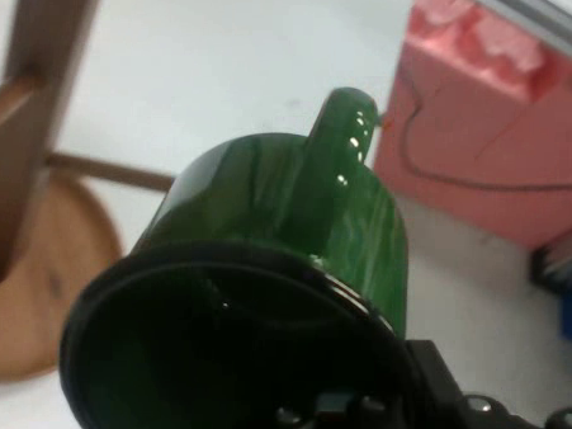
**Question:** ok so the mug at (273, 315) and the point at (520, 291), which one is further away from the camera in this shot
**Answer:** the point at (520, 291)

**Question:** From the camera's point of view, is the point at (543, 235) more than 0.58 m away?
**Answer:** yes

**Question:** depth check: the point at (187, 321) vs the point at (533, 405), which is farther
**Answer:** the point at (533, 405)

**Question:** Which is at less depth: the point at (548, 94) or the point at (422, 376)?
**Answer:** the point at (422, 376)

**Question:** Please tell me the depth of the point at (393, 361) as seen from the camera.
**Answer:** 0.147 m

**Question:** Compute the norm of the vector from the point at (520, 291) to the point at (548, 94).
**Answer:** 0.410 m

